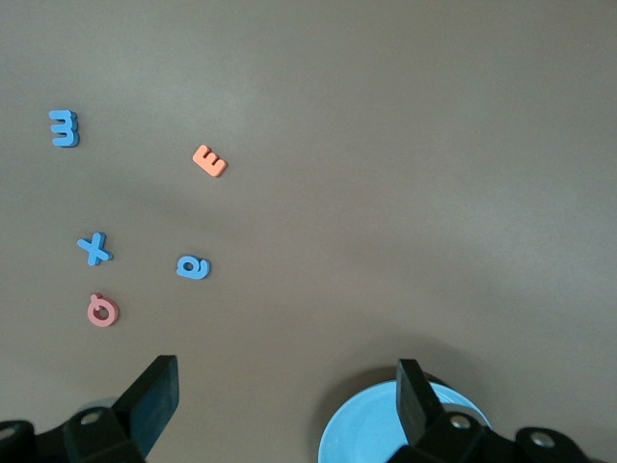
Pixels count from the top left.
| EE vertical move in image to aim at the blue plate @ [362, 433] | Down. |
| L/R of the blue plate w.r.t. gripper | Right. |
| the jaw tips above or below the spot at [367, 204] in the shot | Below. |
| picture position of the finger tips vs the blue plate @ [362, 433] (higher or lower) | Higher. |
